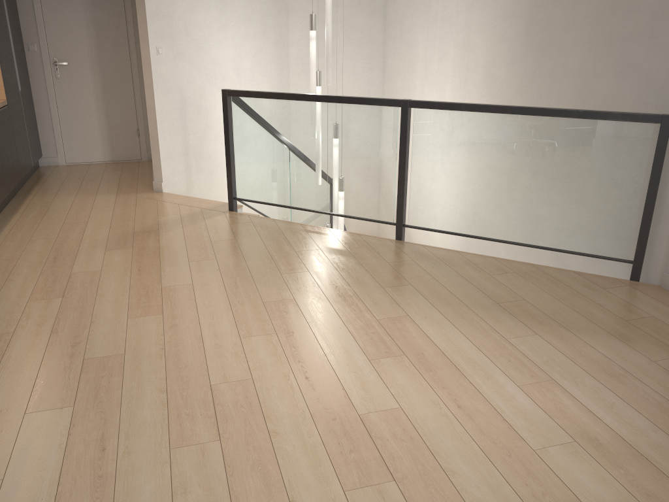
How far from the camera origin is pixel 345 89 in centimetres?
730

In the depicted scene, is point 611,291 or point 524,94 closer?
point 611,291

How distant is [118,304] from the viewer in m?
3.21

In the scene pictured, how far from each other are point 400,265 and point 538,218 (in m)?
0.94

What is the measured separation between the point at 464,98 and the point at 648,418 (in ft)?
12.6

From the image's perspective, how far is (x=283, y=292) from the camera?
11.1 feet

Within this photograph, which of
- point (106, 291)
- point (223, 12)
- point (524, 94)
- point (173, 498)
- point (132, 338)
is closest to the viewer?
point (173, 498)

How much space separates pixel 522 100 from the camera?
15.2 feet

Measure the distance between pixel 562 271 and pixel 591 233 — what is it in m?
0.30

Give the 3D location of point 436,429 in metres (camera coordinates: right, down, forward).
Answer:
(0.39, 0.68, 2.20)

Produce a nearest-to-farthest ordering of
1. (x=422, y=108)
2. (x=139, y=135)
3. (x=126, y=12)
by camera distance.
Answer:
(x=422, y=108) < (x=126, y=12) < (x=139, y=135)

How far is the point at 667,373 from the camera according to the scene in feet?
8.47

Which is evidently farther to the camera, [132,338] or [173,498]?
[132,338]

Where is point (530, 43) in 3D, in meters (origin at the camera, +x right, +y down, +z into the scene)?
(1.51, -1.60, 4.48)

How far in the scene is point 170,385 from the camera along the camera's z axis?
2471mm

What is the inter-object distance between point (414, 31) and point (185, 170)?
2.94 m

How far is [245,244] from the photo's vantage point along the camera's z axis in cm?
414

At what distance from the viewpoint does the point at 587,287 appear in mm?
3460

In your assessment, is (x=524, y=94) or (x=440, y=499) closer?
(x=440, y=499)

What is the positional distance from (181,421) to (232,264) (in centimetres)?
165

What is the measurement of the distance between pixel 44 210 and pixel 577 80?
432 cm

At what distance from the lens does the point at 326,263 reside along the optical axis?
3806 mm

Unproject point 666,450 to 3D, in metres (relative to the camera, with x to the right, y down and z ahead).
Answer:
(1.20, 0.72, 2.10)
